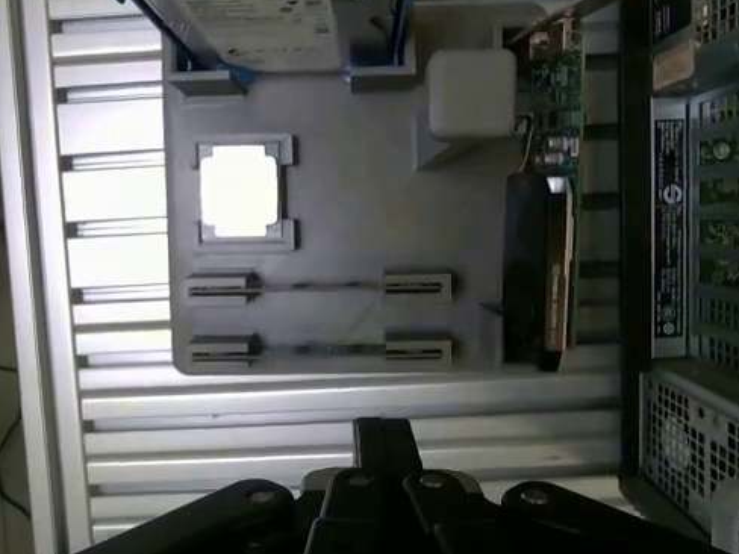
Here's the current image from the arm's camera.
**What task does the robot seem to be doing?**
Assembling or disassembling a computer

**Find the distance between the silver square processor at (246, 189) and the camera. Roughly is fine. Write numbers in words.**
Thirty-two centimetres

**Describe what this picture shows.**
A black gripper points at a grey fixture tray holding computer parts on a ribbed metal table, with an open computer chassis on the right.

**Could you estimate how far the grey fixture tray at (338, 114) is from the camera? Roughly is fine. Write numbers in words.**
Thirty-three centimetres

